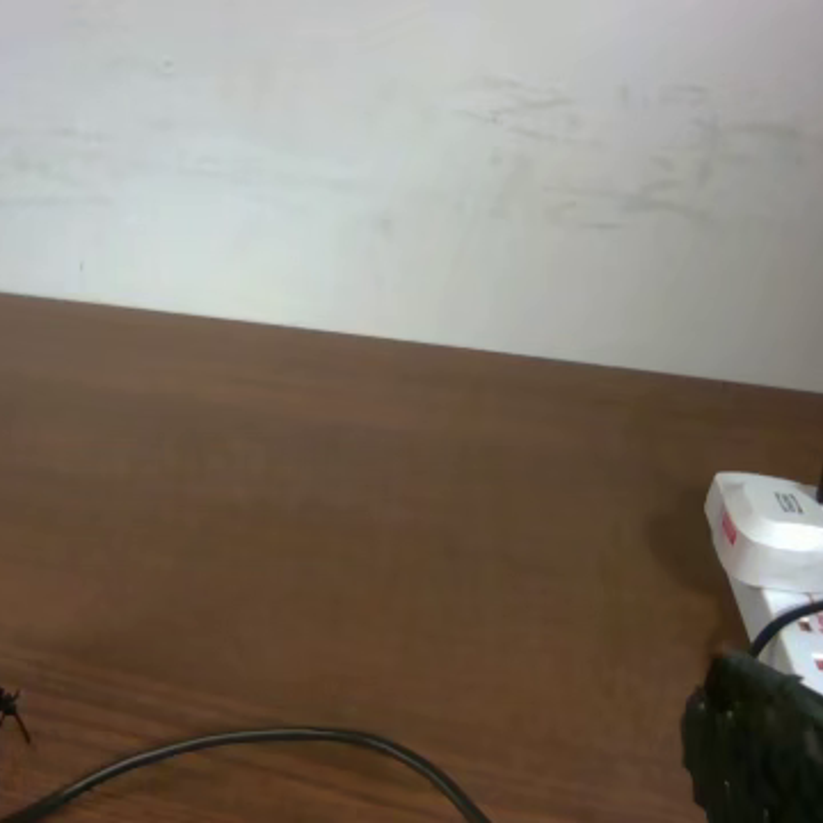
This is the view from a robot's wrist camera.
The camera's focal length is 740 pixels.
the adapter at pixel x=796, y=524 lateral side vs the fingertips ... right
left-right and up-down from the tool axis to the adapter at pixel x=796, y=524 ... right by 21.2 cm / down by 12.5 cm
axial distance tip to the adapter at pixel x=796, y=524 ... 22.7 cm
